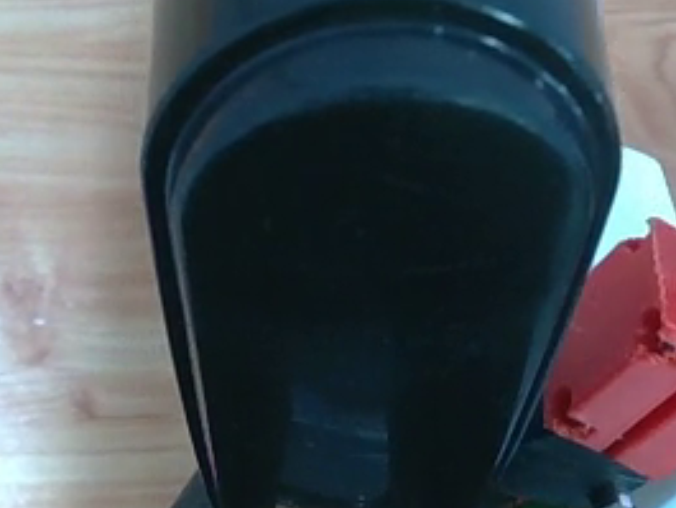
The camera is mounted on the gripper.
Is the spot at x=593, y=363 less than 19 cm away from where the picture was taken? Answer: Yes
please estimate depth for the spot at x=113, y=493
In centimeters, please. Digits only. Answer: 28.2
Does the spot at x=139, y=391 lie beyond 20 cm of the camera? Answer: Yes
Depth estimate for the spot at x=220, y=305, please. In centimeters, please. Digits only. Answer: 7.6
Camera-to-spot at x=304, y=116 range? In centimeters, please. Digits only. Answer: 6.2
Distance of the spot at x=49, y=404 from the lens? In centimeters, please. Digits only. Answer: 27.6
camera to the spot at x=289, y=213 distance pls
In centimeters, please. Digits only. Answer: 6.8
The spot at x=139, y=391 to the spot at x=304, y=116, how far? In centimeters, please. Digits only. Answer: 23.2
